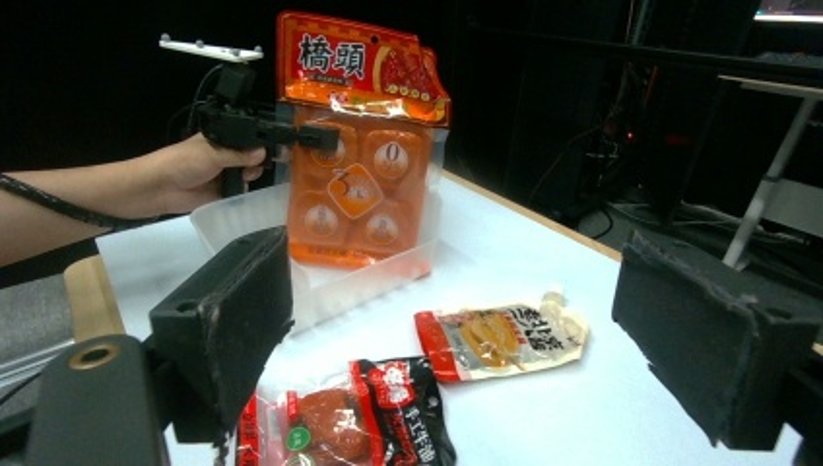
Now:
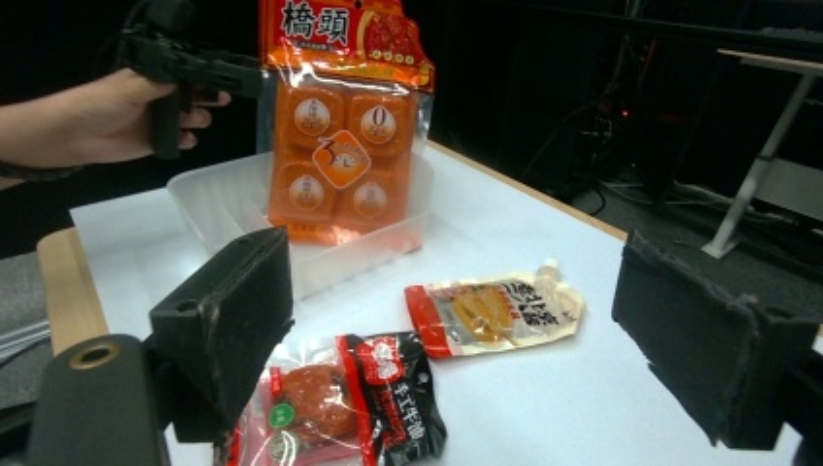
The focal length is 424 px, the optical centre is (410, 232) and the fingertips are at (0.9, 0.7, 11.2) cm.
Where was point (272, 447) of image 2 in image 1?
out of view
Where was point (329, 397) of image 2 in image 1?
[342, 420]
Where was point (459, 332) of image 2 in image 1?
[467, 358]
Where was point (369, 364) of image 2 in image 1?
[381, 388]
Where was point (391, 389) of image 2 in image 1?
[402, 413]
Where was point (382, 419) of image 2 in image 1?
[394, 443]
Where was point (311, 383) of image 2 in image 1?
[326, 407]
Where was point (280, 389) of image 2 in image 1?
[296, 412]
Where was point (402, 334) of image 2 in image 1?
[412, 360]
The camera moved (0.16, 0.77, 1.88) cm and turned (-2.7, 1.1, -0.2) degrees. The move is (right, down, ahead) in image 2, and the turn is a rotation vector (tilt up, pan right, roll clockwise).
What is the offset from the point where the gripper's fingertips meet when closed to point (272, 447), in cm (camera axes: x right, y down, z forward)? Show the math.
Same point in image 1: out of view, so can't triangulate
Depth ≈ 25.9 cm
Right of the camera ≈ -8.5 cm
Down from the camera ≈ 13.3 cm
Offset = (right, down, depth) - fingertips = (-8.5, 13.3, 25.9) - (0.9, 0.7, 11.2) = (-9.4, 12.6, 14.7) cm
Would closing now pinch that exact spot? no
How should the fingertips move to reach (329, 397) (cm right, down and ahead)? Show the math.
Same point in image 1: (342, 420)
Lens distortion: small
With the camera's turn undone = (342, 420) rotated by (2.7, -1.1, 0.2) degrees = (334, 397)
Parallax in x = 334 - 329 = 5 px, too small to triangulate
Depth ≈ 28.9 cm
Right of the camera = (x - centre x) · depth / focal length = (329 - 410) · 28.9 / 424 = -5.5 cm
Down from the camera = (y - centre y) · depth / focal length = (397 - 232) · 28.9 / 424 = 11.2 cm
Offset = (right, down, depth) - fingertips = (-5.5, 11.2, 28.9) - (0.9, 0.7, 11.2) = (-6.4, 10.5, 17.7) cm
Would closing now pinch that exact spot? no
